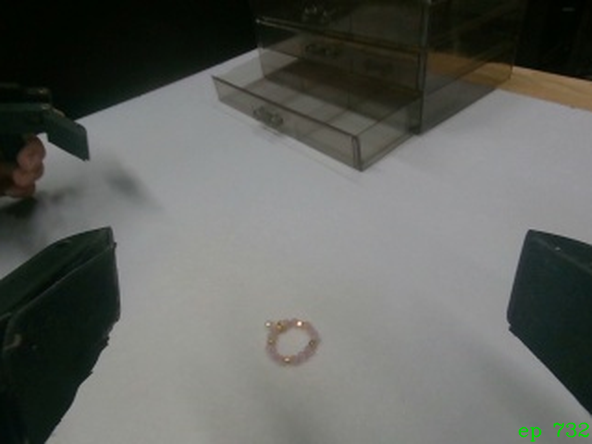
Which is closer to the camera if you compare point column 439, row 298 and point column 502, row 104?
point column 439, row 298
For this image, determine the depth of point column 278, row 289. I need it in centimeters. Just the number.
24.0
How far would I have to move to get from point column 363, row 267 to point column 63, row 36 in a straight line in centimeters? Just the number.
47.0
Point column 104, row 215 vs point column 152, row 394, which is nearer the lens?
point column 152, row 394
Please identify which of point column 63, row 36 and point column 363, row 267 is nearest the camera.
point column 363, row 267
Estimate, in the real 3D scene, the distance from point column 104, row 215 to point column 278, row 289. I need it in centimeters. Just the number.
17.4
